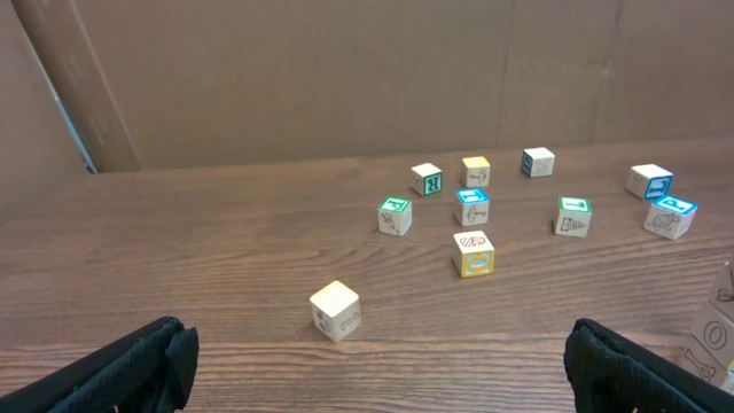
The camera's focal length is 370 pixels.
How wide does the green-faced cube seen at 575,207 measure?
A. 2.5 inches
B. 1.3 inches
C. 0.7 inches
Answer: B
How much distance lies between the blue-faced cube seen at 671,213 and the cream cube seen at 335,302, point to point?
A. 8.5 inches
B. 13.5 inches
Answer: B
What's the camera's distance to the blue-faced cube seen at 671,213?
A. 14.5 inches
B. 7.3 inches
Answer: A
Which is nearer in depth, the green-faced cube seen at 575,207 or the cream cube seen at 335,302?
A. the cream cube
B. the green-faced cube
Answer: A
